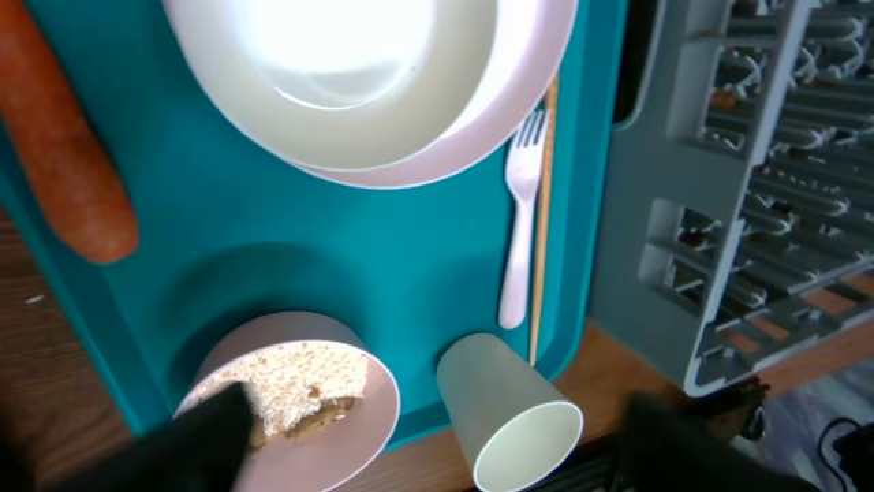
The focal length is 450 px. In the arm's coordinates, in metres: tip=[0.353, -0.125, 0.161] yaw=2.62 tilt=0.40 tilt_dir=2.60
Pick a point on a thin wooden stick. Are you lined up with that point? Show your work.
Thin wooden stick: pixel (551, 104)
Where the gripper would land: (315, 179)
Offset right in the picture ≈ 0.137 m
Offset up in the picture ≈ 0.032 m
Picture right, in the arm's axes = (cos(yaw), sin(yaw)) = (cos(2.62), sin(2.62)) = (-0.867, 0.498)
Picture up, in the arm's axes = (-sin(yaw), cos(yaw)) = (-0.498, -0.867)
Move = offset right × picture right + offset up × picture up = 0.137 × (-0.867, 0.498) + 0.032 × (-0.498, -0.867) = (-0.135, 0.040) m
New position = tip + move = (0.353, -0.125) + (-0.135, 0.040) = (0.218, -0.085) m
Length of the move = √((-0.135)² + 0.040²) = 0.141 m
Lined up (within 0.02 m)? 0.141 ≥ 0.02, so no
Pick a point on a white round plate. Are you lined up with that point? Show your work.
White round plate: pixel (536, 22)
Where the gripper would land: (315, 179)
Offset right in the picture ≈ 0.118 m
Offset up in the picture ≈ 0.075 m
Picture right, in the arm's axes = (cos(yaw), sin(yaw)) = (cos(2.62), sin(2.62)) = (-0.867, 0.498)
Picture up, in the arm's axes = (-sin(yaw), cos(yaw)) = (-0.498, -0.867)
Move = offset right × picture right + offset up × picture up = 0.118 × (-0.867, 0.498) + 0.075 × (-0.498, -0.867) = (-0.140, -0.006) m
New position = tip + move = (0.353, -0.125) + (-0.140, -0.006) = (0.213, -0.131) m
Length of the move = √((-0.140)² + (-0.006)²) = 0.140 m
Lined up (within 0.02 m)? 0.140 ≥ 0.02, so no
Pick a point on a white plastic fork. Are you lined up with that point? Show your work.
White plastic fork: pixel (526, 145)
Where the gripper would land: (315, 179)
Offset right in the picture ≈ 0.124 m
Offset up in the picture ≈ 0.009 m
Picture right, in the arm's axes = (cos(yaw), sin(yaw)) = (cos(2.62), sin(2.62)) = (-0.867, 0.498)
Picture up, in the arm's axes = (-sin(yaw), cos(yaw)) = (-0.498, -0.867)
Move = offset right × picture right + offset up × picture up = 0.124 × (-0.867, 0.498) + 0.009 × (-0.498, -0.867) = (-0.112, 0.054) m
New position = tip + move = (0.353, -0.125) + (-0.112, 0.054) = (0.241, -0.071) m
Length of the move = √((-0.112)² + 0.054²) = 0.124 m
Lined up (within 0.02 m)? 0.124 ≥ 0.02, so no
